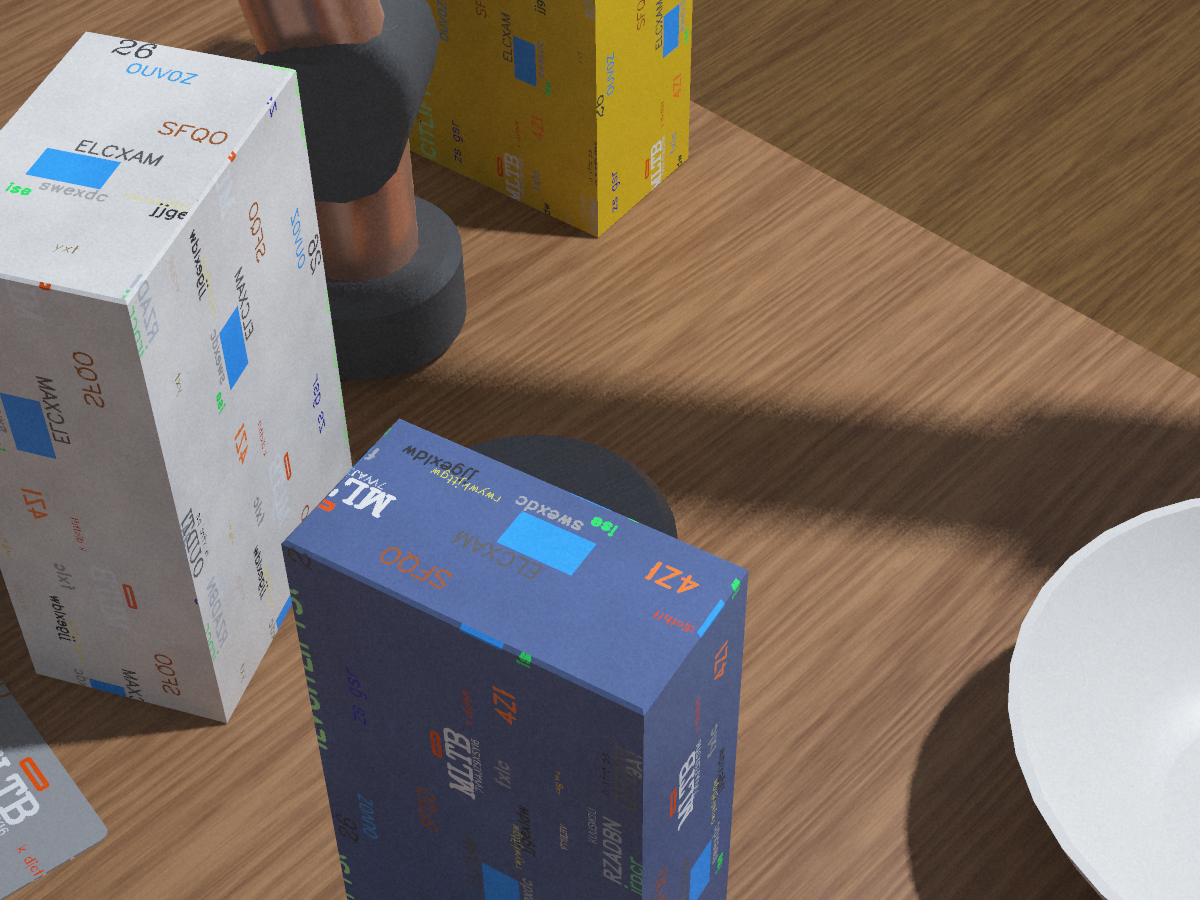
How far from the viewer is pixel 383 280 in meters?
0.653

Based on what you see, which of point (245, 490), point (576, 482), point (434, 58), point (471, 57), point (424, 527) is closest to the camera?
point (424, 527)

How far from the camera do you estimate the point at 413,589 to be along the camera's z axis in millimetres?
373

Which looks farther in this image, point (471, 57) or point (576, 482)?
point (471, 57)

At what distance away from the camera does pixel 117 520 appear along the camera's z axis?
51.7 centimetres

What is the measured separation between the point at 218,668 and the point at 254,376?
0.276 feet

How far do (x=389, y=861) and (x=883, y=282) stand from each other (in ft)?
1.088

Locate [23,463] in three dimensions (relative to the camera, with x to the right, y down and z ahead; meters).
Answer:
(-0.148, 0.003, 0.512)

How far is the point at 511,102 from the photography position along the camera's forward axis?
27.75 inches

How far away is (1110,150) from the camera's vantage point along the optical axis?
1.946 m

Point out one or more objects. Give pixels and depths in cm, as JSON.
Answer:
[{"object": "box", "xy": [160, 368], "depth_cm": 48.0}]

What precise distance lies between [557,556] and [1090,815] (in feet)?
0.715

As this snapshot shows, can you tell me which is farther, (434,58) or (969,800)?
(434,58)

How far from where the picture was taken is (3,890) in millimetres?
533

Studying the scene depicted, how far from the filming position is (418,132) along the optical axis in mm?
748

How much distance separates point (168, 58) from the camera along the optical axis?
52.3 centimetres

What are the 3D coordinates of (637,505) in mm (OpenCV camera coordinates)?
(11, 16, 582)
